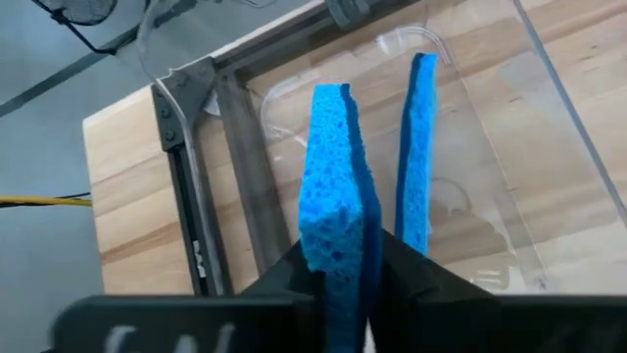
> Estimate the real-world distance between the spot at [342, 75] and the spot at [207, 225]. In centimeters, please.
15.2 cm
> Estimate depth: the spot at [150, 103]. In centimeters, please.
29.3 cm
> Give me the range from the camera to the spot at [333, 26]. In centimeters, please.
23.2 cm
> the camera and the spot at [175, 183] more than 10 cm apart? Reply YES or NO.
YES
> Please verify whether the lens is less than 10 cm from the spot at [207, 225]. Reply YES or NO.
NO
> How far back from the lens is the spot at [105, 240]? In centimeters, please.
29.3 cm
